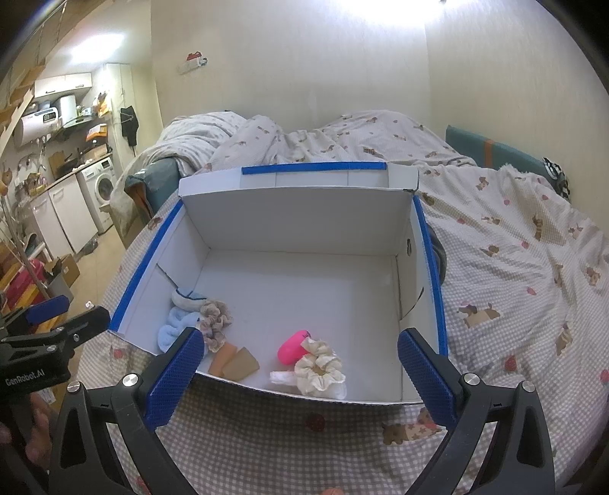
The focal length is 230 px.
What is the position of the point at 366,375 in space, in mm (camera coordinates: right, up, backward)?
(76, -133, -251)

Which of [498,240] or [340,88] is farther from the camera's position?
[340,88]

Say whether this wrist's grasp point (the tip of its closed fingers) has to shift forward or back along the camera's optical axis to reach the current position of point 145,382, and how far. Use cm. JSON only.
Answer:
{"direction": "back", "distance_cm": 6.8}

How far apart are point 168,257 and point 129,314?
10.5 centimetres

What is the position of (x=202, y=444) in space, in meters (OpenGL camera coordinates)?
(-0.113, -0.203, -0.187)

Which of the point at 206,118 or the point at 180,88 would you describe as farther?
the point at 180,88

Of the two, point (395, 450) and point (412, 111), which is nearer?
point (395, 450)

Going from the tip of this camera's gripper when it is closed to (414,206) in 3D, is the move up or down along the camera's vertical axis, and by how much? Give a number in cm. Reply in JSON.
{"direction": "up", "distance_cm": 10.4}

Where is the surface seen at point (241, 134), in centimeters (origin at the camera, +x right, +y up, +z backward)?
(-29.2, 62.0, -97.2)

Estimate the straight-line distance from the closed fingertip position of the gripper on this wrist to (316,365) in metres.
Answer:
0.108

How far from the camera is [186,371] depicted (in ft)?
0.277

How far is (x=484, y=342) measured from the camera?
0.247 m

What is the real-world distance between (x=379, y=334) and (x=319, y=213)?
0.582 feet

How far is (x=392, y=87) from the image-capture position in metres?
1.299

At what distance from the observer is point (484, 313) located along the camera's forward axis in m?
0.281

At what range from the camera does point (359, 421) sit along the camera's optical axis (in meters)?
0.211

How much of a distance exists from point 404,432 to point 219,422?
208 mm

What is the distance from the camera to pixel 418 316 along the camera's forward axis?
22.5 cm

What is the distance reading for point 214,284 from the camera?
1.197 feet

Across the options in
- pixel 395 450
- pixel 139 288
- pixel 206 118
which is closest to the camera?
pixel 395 450

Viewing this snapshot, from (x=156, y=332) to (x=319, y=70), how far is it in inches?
70.89

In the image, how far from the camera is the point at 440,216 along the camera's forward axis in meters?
0.534

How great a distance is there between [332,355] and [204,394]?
17.0cm

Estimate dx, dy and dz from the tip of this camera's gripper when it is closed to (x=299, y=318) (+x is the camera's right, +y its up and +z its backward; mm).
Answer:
(-5, -37, -181)

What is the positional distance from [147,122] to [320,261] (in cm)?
385.2

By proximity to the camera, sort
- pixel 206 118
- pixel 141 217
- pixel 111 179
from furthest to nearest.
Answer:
pixel 111 179, pixel 206 118, pixel 141 217

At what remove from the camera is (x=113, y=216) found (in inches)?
29.13
